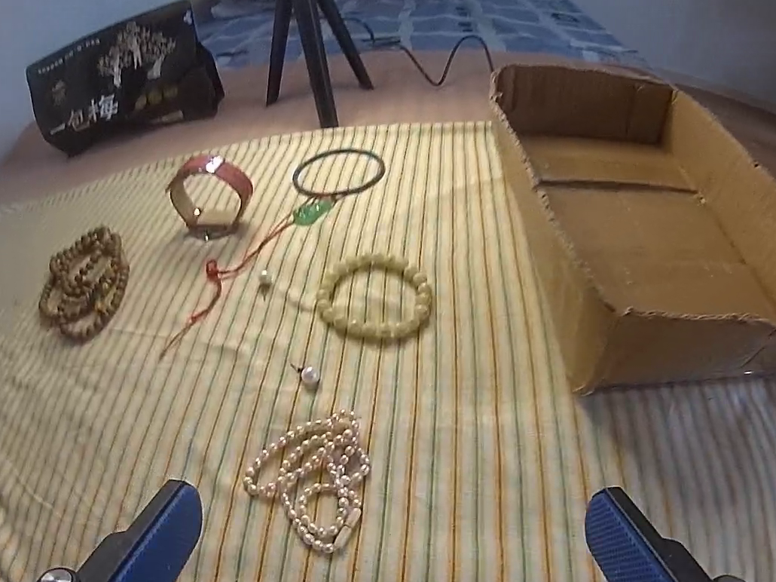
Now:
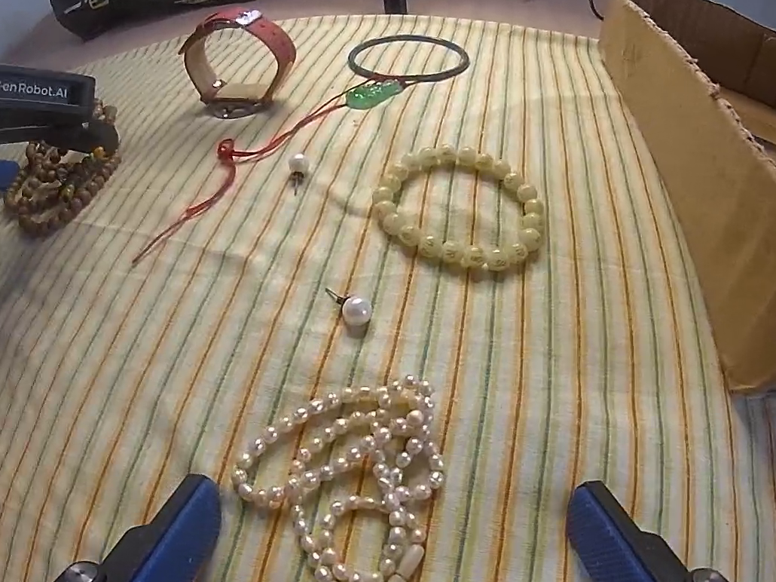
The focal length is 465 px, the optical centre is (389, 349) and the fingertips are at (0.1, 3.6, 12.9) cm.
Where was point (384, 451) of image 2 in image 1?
[332, 456]
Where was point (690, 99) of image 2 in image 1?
[526, 190]
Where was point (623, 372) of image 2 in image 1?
[488, 391]
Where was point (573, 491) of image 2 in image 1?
[455, 469]
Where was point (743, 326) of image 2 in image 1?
[571, 347]
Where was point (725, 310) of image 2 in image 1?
[563, 337]
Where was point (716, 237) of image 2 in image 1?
[551, 287]
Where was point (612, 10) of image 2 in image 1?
[491, 106]
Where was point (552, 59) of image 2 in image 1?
[452, 152]
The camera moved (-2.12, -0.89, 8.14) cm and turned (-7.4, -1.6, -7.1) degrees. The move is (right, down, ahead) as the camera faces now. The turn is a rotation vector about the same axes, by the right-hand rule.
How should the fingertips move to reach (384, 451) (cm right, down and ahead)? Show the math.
Match in image 1: (332, 456)
Lens distortion: small
Corrected for the turn = (332, 456) rotated by (7.4, 1.6, 7.1) degrees = (337, 387)
Disparity in y = 387 − 451 = -64 px
Pixels from centre = 387 − 349 = 38 px
Depth = (focal length × move down − pixels from centre × move ahead) / disparity = (465 × (-0.89) − 38 × 8.14) / (-64) = (-413.85 − 309.32) / (-64) = -723.17 / (-64) = 11.3 cm
Right of the camera = (x − centre x) × depth / focal length = (384 − 389) × 11.3 / 465 = -0.1 cm
Down from the camera = (y − centre y) × depth / focal length = (451 − 349) × 11.3 / 465 = 2.5 cm
From the fingertips = (right, down, depth) − fingertips = (-0.1, 2.5, 11.3) − (0.1, 3.6, 12.9) = (-0.2, -1.1, -1.6) cm
Would closing now pinch that exact spot? maybe
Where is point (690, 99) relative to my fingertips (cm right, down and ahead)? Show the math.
Match in image 1: (526, 190)
Lens distortion: too large to triangulate
Estimated depth ≈ 12.1 cm
Right of the camera ≈ 10.7 cm
Down from the camera ≈ -8.9 cm
From the fingertips = (right, down, depth) − fingertips = (10.7, -8.9, 12.1) − (0.1, 3.6, 12.9) = (10.6, -12.5, -0.8) cm
Would closing now pinch that exact spot? no
